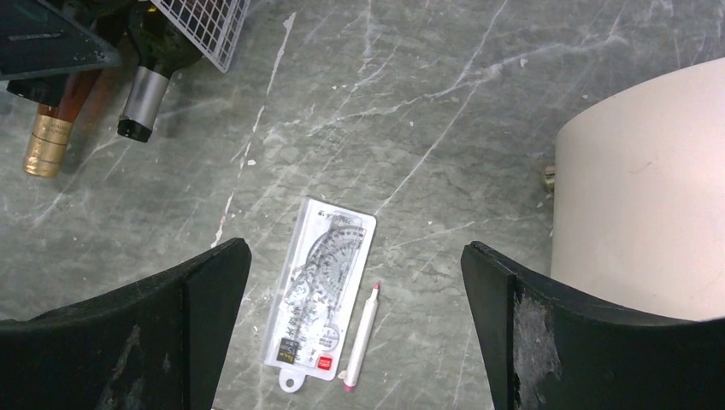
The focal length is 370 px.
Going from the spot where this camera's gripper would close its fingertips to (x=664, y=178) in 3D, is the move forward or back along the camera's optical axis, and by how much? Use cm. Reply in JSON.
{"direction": "forward", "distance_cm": 5.1}

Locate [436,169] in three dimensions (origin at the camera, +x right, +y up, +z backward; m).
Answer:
(0.072, 0.036, -0.397)

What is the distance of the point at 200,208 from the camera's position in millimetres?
398

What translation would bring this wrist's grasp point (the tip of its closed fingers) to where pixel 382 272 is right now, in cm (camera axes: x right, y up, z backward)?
(2.0, -5.4, -24.0)

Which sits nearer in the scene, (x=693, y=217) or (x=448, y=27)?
(x=693, y=217)

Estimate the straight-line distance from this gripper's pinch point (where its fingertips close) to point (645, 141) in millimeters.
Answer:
185

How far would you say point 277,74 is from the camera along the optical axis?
409 millimetres

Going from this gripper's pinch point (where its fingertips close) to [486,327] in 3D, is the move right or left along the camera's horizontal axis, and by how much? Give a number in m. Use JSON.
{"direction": "right", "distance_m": 0.043}

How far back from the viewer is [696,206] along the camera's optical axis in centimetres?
18.7

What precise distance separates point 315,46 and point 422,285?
28.6 centimetres

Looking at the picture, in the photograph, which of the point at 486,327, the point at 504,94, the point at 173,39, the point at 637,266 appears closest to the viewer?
the point at 486,327

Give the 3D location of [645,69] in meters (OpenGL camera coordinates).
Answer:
(0.304, 0.147, -0.402)

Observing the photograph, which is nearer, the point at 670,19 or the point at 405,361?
the point at 405,361

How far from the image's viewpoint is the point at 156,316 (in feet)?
0.284

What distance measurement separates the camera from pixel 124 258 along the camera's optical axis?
0.395 meters

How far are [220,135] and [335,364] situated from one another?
0.895 ft

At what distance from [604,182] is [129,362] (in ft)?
0.864

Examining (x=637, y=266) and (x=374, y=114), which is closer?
(x=637, y=266)

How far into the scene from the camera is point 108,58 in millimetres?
279

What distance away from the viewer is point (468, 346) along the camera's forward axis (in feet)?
1.250

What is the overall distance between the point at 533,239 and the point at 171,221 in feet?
1.270

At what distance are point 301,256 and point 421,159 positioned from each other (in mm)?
164

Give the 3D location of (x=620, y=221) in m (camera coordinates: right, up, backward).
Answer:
(0.152, -0.011, -0.223)

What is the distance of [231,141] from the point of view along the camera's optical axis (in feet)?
1.324

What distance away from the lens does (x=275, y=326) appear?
1.256ft

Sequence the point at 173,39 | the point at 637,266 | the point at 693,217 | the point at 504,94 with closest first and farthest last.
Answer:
the point at 693,217 < the point at 637,266 < the point at 173,39 < the point at 504,94

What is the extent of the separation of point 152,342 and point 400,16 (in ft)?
1.359
